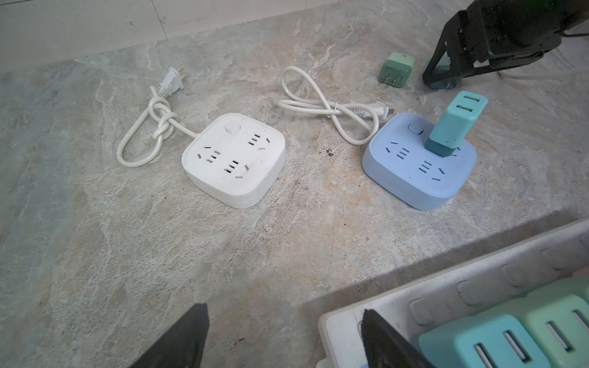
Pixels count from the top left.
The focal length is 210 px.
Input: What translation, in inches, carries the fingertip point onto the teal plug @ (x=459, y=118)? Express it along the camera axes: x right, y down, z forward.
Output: (6.3, -4.6, 3.7)
